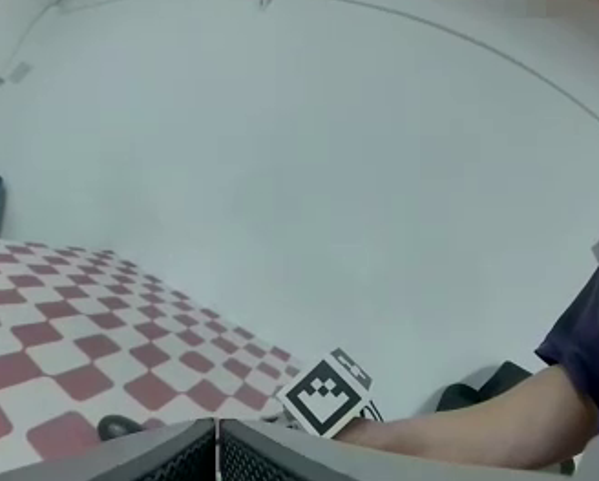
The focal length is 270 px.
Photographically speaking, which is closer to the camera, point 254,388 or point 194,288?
point 254,388

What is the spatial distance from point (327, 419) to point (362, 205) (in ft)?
2.613

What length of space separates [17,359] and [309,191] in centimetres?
91.1

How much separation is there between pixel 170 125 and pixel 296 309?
0.892m

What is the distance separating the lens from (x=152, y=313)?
61.5 centimetres

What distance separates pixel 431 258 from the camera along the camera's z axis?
92.5 cm

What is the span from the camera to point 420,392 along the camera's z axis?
2.978ft

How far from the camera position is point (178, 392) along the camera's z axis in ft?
1.249

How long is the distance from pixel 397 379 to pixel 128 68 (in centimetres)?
174.9

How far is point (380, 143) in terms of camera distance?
37.53 inches

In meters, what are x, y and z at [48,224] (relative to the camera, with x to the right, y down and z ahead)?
(-1.289, -0.133, 1.061)

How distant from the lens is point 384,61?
96.5 centimetres

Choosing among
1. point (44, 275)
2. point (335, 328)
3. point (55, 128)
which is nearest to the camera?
point (44, 275)

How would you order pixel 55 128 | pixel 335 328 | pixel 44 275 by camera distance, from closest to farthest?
pixel 44 275, pixel 335 328, pixel 55 128

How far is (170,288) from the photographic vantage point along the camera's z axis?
0.891 meters

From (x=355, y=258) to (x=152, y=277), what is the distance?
727mm

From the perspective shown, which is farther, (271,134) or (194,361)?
(271,134)

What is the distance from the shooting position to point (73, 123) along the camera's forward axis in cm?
107.4

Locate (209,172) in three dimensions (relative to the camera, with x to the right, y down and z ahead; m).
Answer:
(-0.331, -0.264, 1.001)

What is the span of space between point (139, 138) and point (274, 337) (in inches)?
39.62

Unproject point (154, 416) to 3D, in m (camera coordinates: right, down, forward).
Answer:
(-0.194, 0.250, 0.302)

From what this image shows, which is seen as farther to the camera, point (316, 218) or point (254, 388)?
point (316, 218)

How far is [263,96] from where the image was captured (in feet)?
3.269
